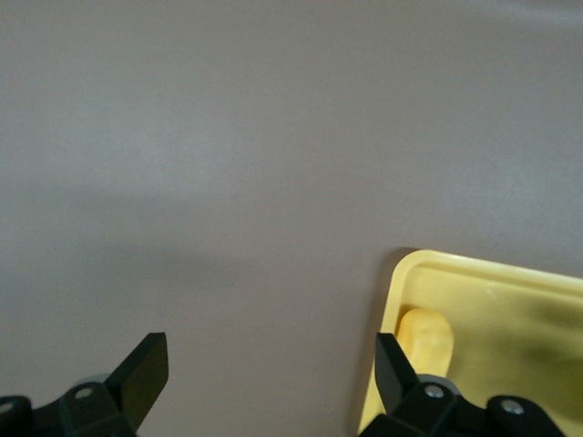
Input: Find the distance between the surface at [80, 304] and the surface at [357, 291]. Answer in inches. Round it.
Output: The Euclidean distance from the surface at [80, 304] to the surface at [357, 291] measures 14 inches.
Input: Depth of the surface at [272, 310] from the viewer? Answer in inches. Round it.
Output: Relative to the camera, the surface at [272, 310] sits at a depth of 17 inches.
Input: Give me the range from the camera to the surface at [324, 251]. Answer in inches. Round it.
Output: Seen from the camera, the surface at [324, 251] lies at a depth of 17 inches.
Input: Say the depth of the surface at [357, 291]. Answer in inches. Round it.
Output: From the lens, the surface at [357, 291] is about 17 inches away.
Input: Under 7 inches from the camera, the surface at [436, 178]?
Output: no
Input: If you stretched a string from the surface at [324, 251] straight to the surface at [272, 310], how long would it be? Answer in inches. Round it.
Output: The straight-line distance between the surface at [324, 251] and the surface at [272, 310] is 4 inches.
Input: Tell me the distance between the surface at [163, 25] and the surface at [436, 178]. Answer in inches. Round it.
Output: Going straight from the surface at [163, 25] to the surface at [436, 178] covers 15 inches.
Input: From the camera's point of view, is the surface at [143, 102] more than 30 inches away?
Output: no
